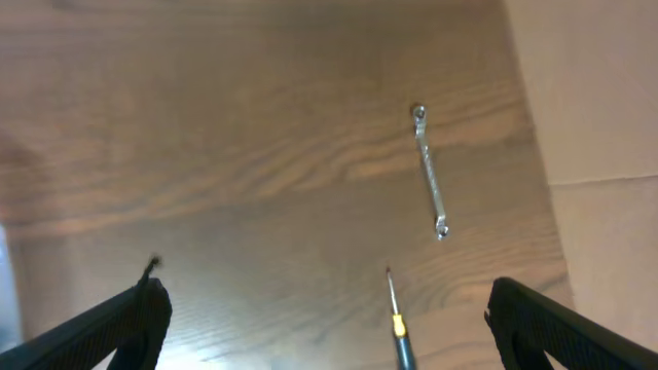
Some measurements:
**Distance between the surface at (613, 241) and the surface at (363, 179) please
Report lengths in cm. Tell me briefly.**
Straight-line distance, the surface at (613, 241) to the surface at (363, 179): 36.2 centimetres.

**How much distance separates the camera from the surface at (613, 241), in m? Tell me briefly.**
Seen from the camera, the surface at (613, 241) lies at a depth of 0.453 metres.

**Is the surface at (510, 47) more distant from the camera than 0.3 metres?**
Yes

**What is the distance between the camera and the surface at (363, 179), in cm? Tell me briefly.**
Along the camera's viewing axis, the surface at (363, 179) is 40.7 centimetres out.

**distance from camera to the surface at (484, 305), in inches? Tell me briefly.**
Measured from the camera, the surface at (484, 305) is 16.6 inches away.

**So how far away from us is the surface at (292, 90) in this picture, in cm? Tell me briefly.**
The surface at (292, 90) has a depth from the camera of 39.9 centimetres.

